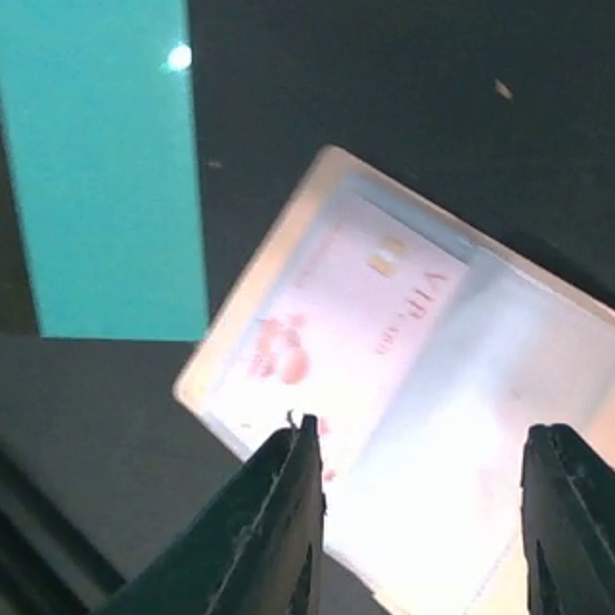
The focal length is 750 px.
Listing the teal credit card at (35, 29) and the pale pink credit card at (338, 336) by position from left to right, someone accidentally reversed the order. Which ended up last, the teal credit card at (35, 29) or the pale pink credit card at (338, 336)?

The teal credit card

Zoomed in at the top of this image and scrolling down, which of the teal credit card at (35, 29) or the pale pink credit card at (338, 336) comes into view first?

The teal credit card

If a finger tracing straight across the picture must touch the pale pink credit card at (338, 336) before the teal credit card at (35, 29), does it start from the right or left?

Right

